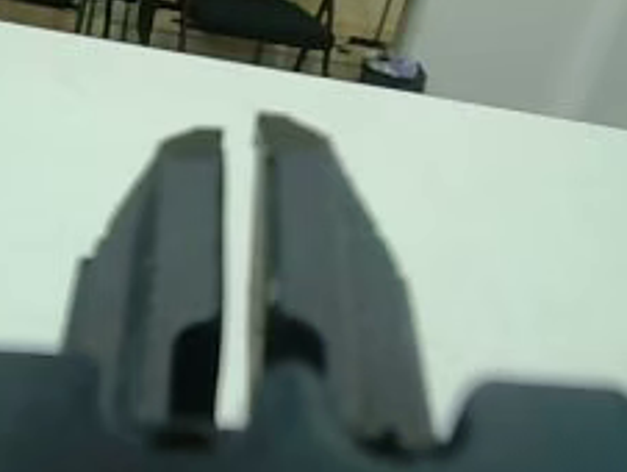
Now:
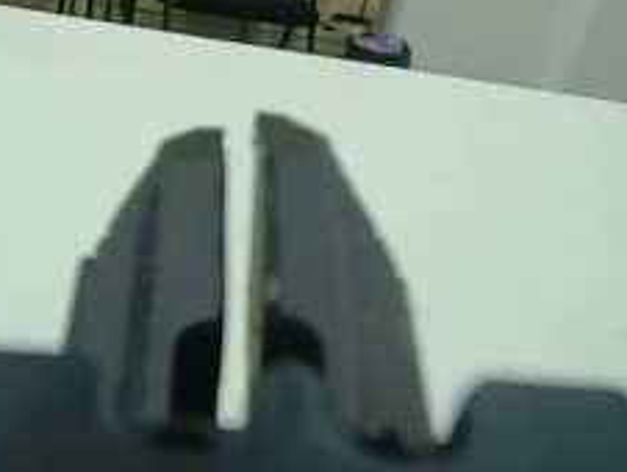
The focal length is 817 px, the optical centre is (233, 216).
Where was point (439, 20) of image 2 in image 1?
[457, 47]
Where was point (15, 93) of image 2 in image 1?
[29, 110]
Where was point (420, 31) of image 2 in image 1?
[435, 57]
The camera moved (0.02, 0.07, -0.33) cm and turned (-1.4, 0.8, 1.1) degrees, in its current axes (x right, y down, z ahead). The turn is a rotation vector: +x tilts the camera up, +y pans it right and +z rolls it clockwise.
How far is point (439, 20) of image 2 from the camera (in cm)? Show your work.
Match in image 1: (457, 47)
Lens distortion: small
With the camera's turn undone = (457, 47) rotated by (1.4, -0.8, -1.1) degrees = (442, 23)
Parallax in x = 442 - 439 = 3 px, too small to triangulate
Depth by eye ≈ 285.4 cm
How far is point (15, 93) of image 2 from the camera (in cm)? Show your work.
Match in image 1: (29, 110)
Lens distortion: small
With the camera's turn undone = (29, 110) rotated by (1.4, -0.8, -1.1) degrees = (14, 93)
Parallax in x = 14 - 15 = -1 px, too small to triangulate
Depth by eye ≈ 44.4 cm
